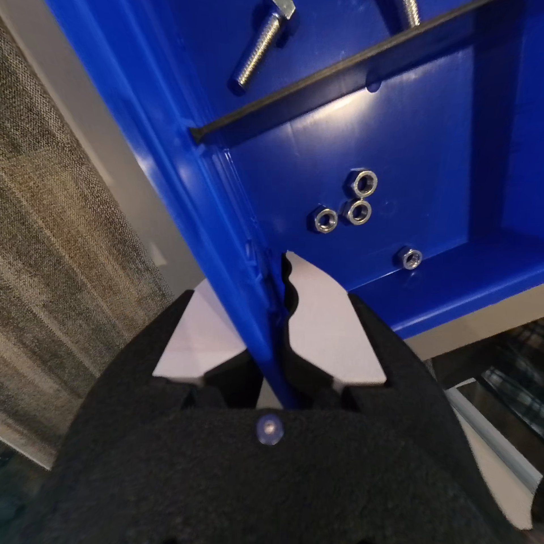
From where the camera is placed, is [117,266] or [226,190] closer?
[226,190]

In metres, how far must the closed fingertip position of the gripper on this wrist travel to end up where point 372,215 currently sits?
0.081

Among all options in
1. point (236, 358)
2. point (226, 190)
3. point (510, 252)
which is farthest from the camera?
point (510, 252)

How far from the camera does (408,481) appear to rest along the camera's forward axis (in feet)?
0.140

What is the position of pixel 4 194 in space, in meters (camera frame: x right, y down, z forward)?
(-0.867, -0.252, 0.741)

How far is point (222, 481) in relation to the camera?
42 mm

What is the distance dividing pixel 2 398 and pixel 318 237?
172.9cm

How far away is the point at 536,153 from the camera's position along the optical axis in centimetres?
14.5

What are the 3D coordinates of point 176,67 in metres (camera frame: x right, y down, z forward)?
(-0.037, -0.079, 0.089)

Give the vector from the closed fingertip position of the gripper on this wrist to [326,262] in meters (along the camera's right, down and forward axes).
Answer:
(0.042, 0.003, 0.030)

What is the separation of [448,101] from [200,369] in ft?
0.648

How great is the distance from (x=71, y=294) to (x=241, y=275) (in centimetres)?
116.4

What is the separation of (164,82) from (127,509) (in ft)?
0.336

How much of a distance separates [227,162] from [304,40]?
71 mm

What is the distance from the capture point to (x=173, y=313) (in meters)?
0.083

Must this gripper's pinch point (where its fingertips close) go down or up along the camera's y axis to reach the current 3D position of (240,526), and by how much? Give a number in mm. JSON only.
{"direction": "down", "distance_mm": 52}

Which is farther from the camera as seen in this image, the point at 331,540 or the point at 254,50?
the point at 254,50

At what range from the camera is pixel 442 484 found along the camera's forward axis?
4.3 centimetres

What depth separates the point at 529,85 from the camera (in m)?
0.136

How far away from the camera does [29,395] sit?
1.106 m

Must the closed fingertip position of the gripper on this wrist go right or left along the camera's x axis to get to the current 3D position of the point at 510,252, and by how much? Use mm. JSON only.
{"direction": "right", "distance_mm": 169}

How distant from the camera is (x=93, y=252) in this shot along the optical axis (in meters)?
0.862

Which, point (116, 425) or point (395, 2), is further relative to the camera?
point (395, 2)

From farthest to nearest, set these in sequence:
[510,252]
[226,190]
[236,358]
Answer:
[510,252] → [226,190] → [236,358]

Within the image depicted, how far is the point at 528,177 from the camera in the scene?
0.154 metres

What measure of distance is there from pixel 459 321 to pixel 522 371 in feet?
0.777

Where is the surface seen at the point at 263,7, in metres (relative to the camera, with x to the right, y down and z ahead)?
(-0.004, -0.125, 0.108)
